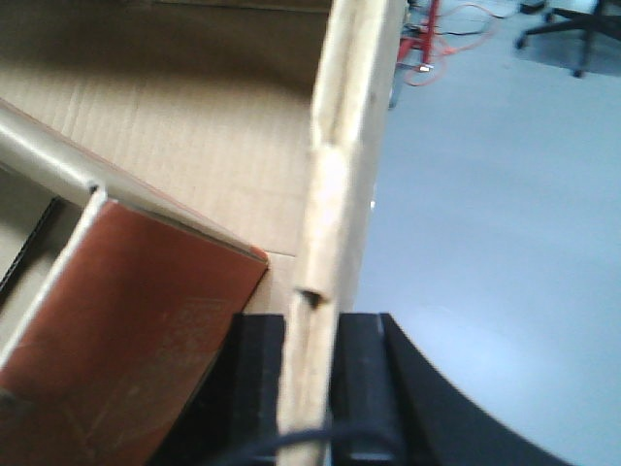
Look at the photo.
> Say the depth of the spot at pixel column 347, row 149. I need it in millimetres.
100 mm
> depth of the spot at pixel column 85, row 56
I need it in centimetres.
31.3 cm
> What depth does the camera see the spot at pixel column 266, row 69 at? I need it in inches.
11.4 in
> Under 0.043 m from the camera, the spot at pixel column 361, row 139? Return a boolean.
false
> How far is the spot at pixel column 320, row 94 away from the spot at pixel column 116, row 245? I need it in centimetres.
7.8 cm
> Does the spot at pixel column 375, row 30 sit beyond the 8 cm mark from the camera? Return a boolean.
true
